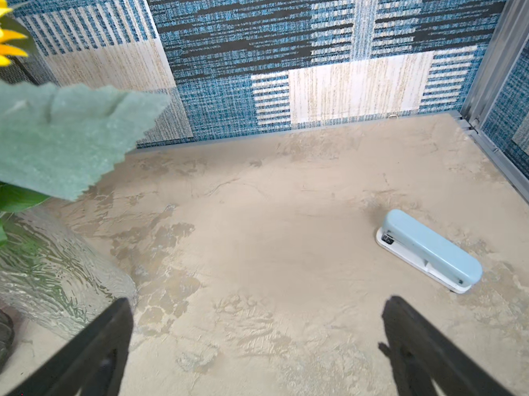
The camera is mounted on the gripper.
**How far does the hand need to go straight ahead to be even with the light blue stapler near x=428, y=249? Report lengths in inches. Don't use digits.**
seven inches

**Does aligning the hand with the light blue stapler near x=428, y=249 involve moving right? Yes or no?**
yes

